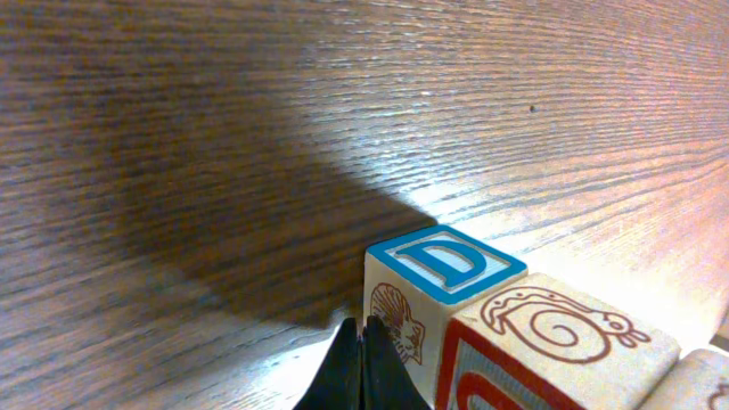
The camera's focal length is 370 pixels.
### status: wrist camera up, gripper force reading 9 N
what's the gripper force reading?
The gripper force reading is 9 N.

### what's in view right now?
wooden letter blocks, dark wood surface, black gripper tip

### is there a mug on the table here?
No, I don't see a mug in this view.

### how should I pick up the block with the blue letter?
Grip it squarely on two opposite side faces and lift gently so you don't knock the block next to it.

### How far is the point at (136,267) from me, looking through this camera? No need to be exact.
67 millimeters

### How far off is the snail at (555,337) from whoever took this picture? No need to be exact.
70 millimeters

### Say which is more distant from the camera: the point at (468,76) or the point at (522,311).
the point at (468,76)

